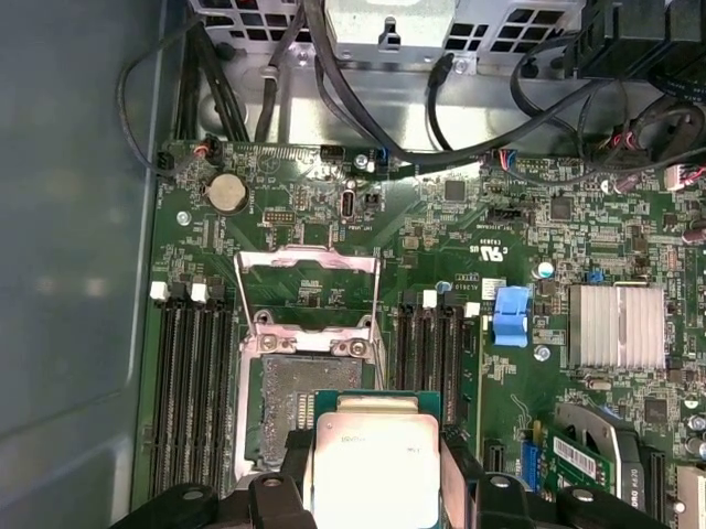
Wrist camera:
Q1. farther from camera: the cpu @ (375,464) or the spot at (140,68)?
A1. spot at (140,68)

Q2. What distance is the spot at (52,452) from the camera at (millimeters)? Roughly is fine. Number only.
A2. 167

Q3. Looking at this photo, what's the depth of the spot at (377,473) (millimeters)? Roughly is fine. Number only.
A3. 144

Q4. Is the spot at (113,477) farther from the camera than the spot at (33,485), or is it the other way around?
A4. spot at (113,477)

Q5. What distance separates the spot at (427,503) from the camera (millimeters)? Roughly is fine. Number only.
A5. 144

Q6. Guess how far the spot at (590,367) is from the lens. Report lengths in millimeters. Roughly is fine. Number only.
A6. 230

